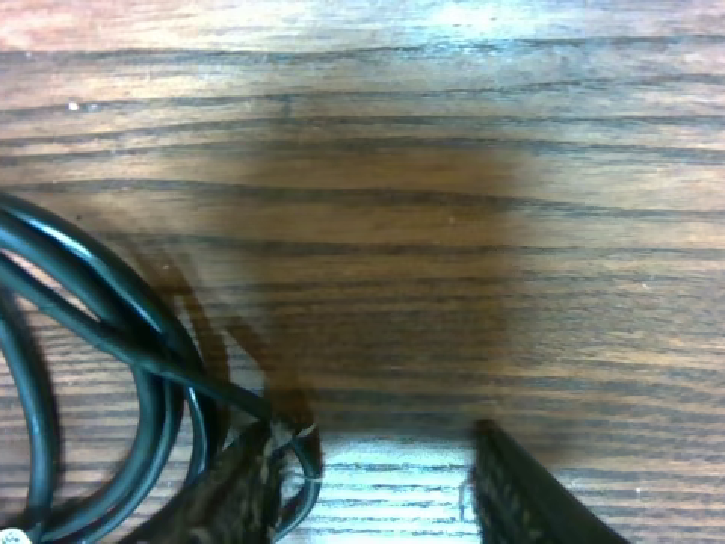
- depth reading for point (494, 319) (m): 0.090
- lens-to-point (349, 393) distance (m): 0.096
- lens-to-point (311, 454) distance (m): 0.100
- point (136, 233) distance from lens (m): 0.092
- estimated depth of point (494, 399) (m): 0.094
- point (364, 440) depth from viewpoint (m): 0.098
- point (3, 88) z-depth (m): 0.087
